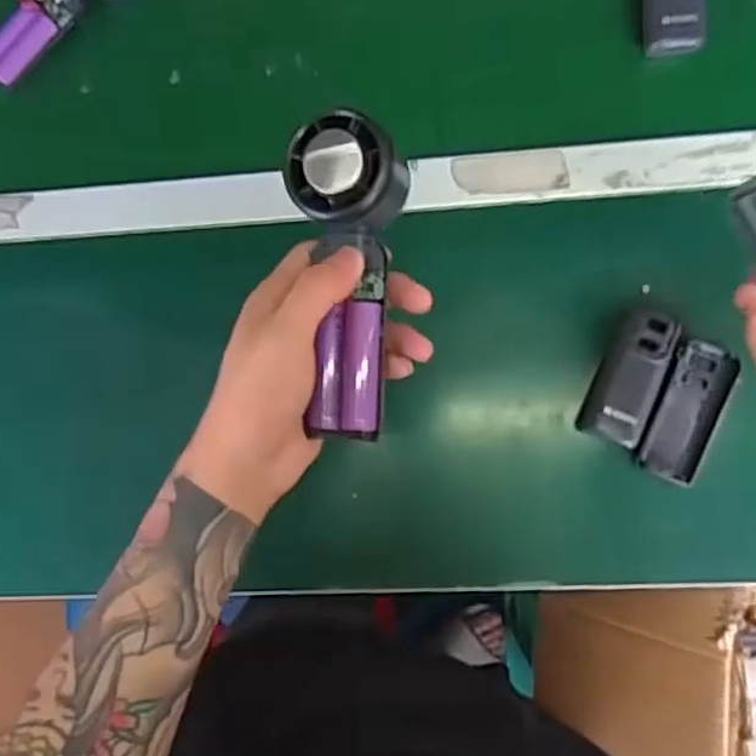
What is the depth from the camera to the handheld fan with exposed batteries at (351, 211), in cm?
38.5
